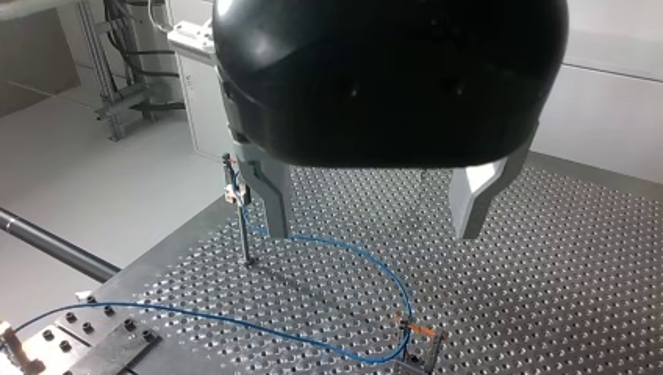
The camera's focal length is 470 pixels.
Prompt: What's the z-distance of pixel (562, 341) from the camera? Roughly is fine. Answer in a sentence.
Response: From the viewpoint of this photo, pixel (562, 341) is 22 inches away.

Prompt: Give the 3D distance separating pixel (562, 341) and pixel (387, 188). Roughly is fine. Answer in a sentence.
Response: The distance separating pixel (562, 341) and pixel (387, 188) is roughly 14 inches.

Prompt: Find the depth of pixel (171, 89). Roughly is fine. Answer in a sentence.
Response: From where the picture was taken, pixel (171, 89) is about 96 inches away.

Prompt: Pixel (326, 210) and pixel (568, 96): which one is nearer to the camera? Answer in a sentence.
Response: In this photo, of pixel (326, 210) and pixel (568, 96), the one closer to the camera is pixel (326, 210).

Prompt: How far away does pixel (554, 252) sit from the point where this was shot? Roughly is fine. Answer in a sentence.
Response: From the viewpoint of this photo, pixel (554, 252) is 27 inches away.

